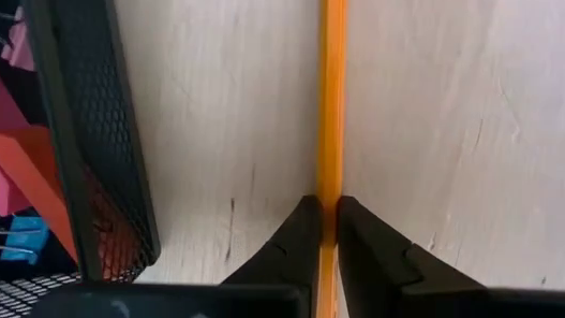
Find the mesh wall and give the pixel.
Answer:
[89, 129]

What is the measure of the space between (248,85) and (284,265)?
4.8cm

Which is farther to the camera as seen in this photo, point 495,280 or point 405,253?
point 495,280

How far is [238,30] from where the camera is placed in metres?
0.089

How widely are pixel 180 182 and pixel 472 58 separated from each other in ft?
0.276

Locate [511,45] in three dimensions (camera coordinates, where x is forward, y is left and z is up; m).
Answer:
(0.089, -0.060, 0.029)

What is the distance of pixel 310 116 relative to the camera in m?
0.092

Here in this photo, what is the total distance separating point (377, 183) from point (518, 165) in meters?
0.039

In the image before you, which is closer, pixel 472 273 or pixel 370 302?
pixel 370 302

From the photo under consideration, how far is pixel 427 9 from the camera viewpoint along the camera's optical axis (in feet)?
0.286

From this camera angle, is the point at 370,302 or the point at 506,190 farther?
the point at 506,190

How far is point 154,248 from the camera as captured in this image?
9.8 cm

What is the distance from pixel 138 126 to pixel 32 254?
1.89 inches

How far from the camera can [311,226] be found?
0.083 m

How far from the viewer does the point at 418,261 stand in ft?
0.214

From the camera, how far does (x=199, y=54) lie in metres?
0.090

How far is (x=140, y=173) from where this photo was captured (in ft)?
0.310

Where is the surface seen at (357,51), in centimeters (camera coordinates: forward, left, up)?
(8.9, -1.9, 2.8)

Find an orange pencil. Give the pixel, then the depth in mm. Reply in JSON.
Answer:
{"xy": [331, 64], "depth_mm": 89}
